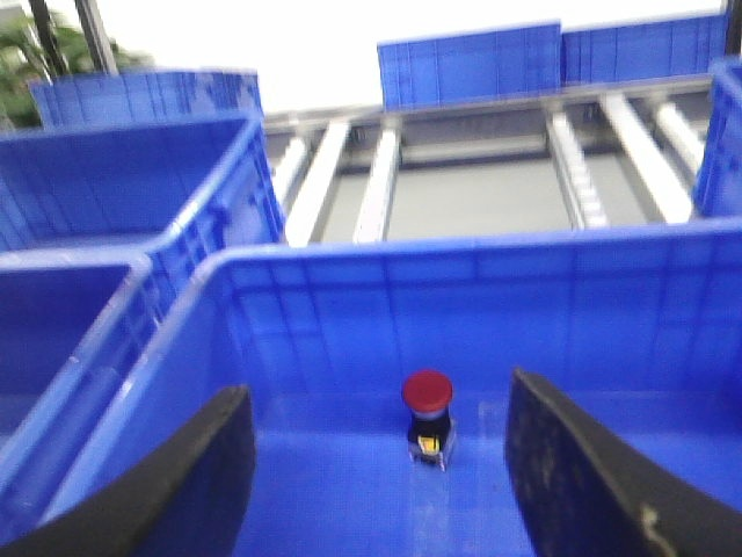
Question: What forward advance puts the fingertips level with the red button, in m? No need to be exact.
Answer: 0.27 metres more.

